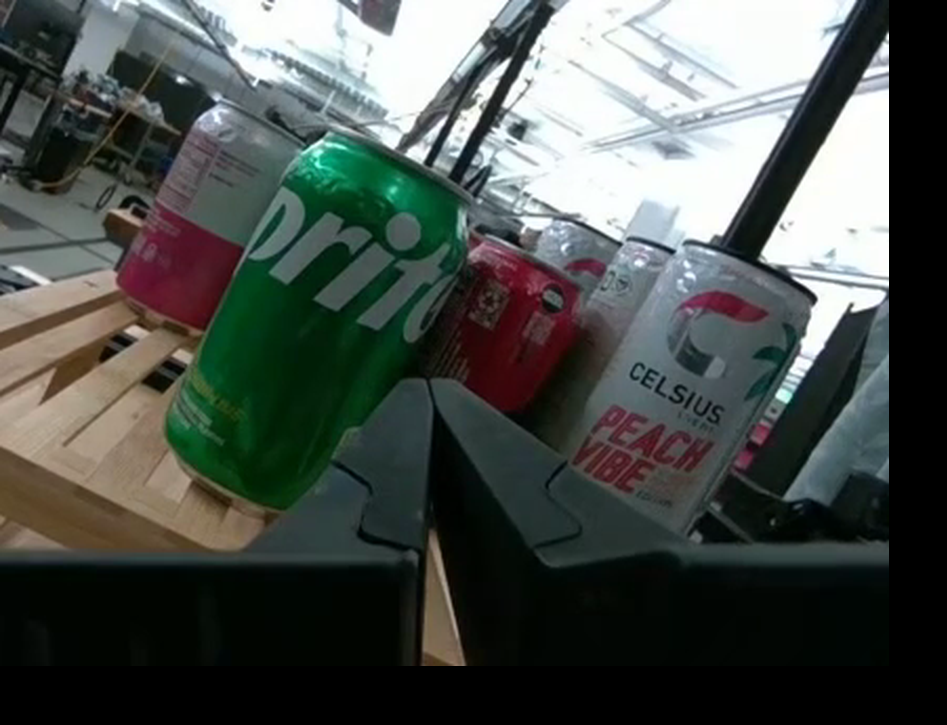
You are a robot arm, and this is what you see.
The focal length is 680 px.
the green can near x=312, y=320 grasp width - 0.064 m
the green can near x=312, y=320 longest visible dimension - 0.118 m
